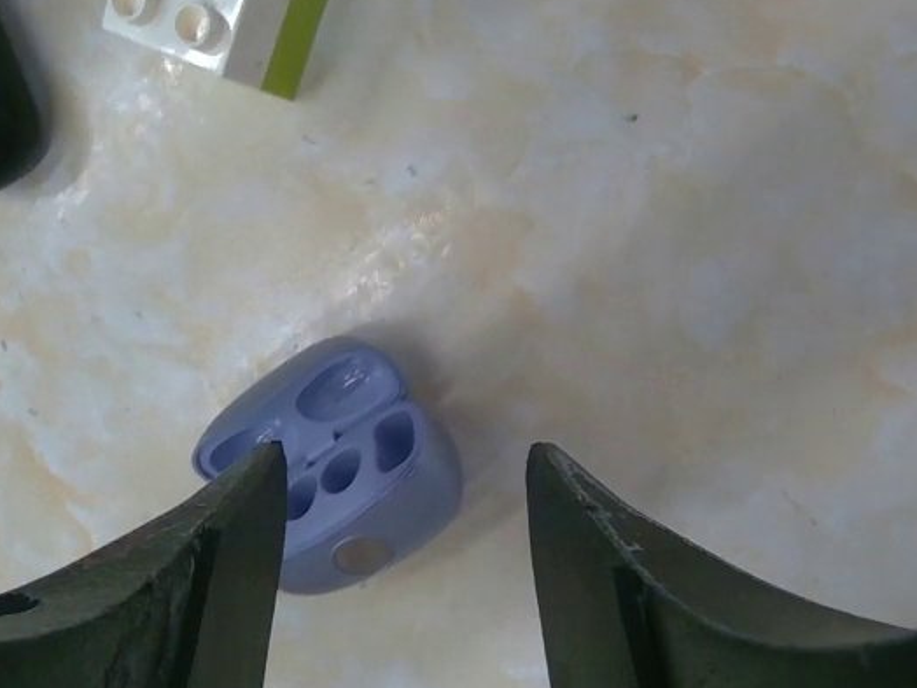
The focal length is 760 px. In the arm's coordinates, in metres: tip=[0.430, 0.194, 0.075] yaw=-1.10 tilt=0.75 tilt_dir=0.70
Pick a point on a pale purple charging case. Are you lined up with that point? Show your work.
Pale purple charging case: pixel (373, 456)
Spot straight below the gripper: (435, 426)
Gap right in the image: about -0.015 m
Gap up in the image: about -0.008 m
Image right, in the arm's axes = (cos(yaw), sin(yaw)) = (cos(-1.10), sin(-1.10)) = (0.454, -0.891)
Image up, in the arm's axes = (-sin(yaw), cos(yaw)) = (0.891, 0.454)
Move = gap right * image right + gap up * image up = -0.015 * (0.454, -0.891) + (-0.008) * (0.891, 0.454) = (-0.014, 0.010) m
Target = tip + move = (0.430, 0.194) + (-0.014, 0.010) = (0.416, 0.204) m
Distance to move = sqrt((-0.014)^2 + 0.010^2) = 0.017 m
Lined up (within 0.02 m)? 0.017 < 0.02, so yes
